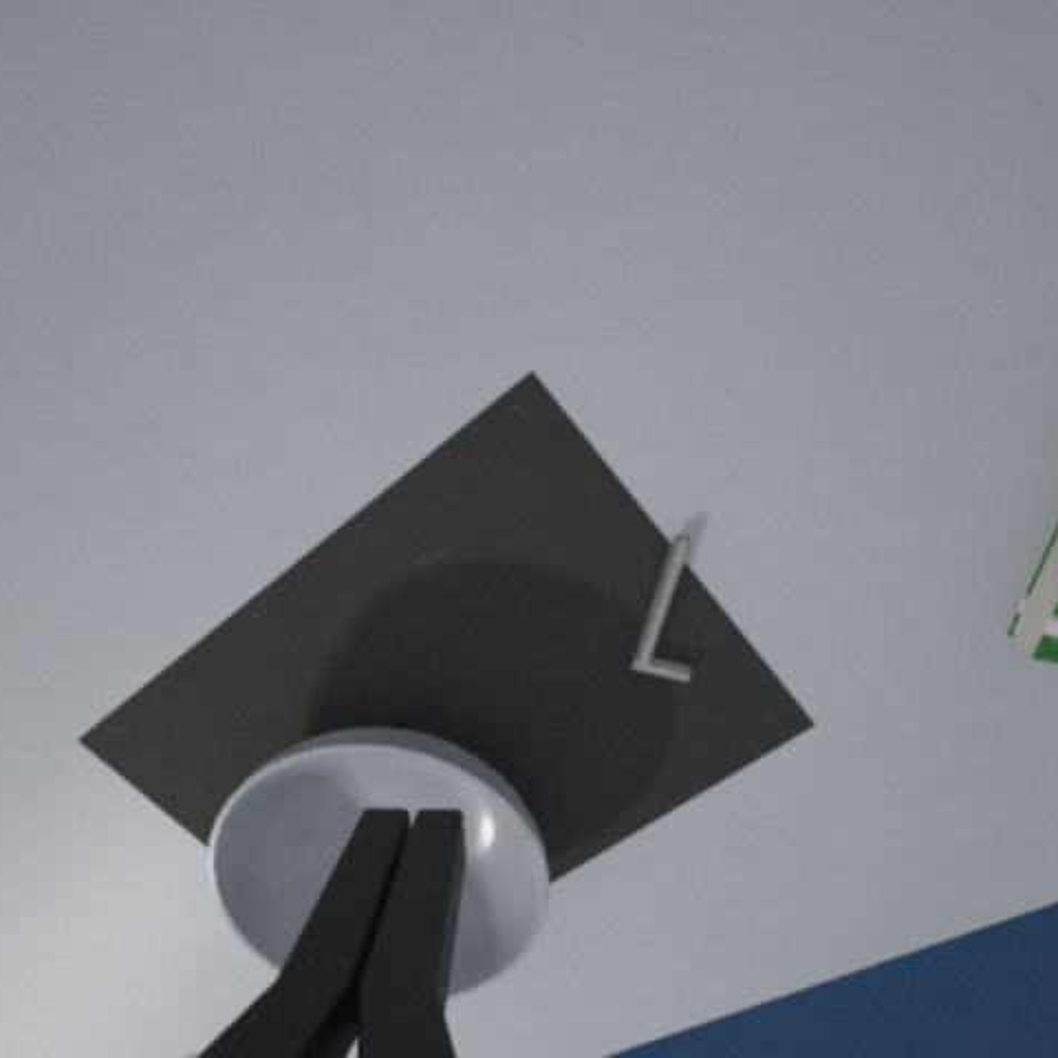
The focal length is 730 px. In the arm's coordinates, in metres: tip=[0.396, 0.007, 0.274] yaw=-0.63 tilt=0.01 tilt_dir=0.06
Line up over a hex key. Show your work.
Hex key: at (660, 613)
Spot straight below the gripper: (533, 457)
Offset right in the picture ≈ 0.059 m
Offset up in the picture ≈ -0.076 m
Picture right, in the arm's axes = (cos(yaw), sin(yaw)) = (cos(-0.63), sin(-0.63)) = (0.808, -0.589)
Picture up, in the arm's axes = (-sin(yaw), cos(yaw)) = (0.589, 0.808)
Move = offset right × picture right + offset up × picture up = 0.059 × (0.808, -0.589) + (-0.076) × (0.589, 0.808) = (0.003, -0.096) m
Target = tip + move = (0.396, 0.007) + (0.003, -0.096) = (0.399, -0.089) m
Length of the move = √(0.003² + (-0.096)²) = 0.096 m
Already lined up (within 0.02 m)? 0.096 ≥ 0.02, so no
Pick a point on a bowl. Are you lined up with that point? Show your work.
Bowl: at (318, 814)
Spot straight below the gripper: (533, 457)
Offset right in the picture ≈ -0.122 m
Offset up in the picture ≈ -0.201 m
Picture right, in the arm's axes = (cos(yaw), sin(yaw)) = (cos(-0.63), sin(-0.63)) = (0.808, -0.589)
Picture up, in the arm's axes = (-sin(yaw), cos(yaw)) = (0.589, 0.808)
Move = offset right × picture right + offset up × picture up = -0.122 × (0.808, -0.589) + (-0.201) × (0.589, 0.808) = (-0.217, -0.091) m
Target = tip + move = (0.396, 0.007) + (-0.217, -0.091) = (0.179, -0.084) m
Length of the move = √((-0.217)² + (-0.091)²) = 0.235 m
Lined up (within 0.02 m)? 0.235 ≥ 0.02, so no
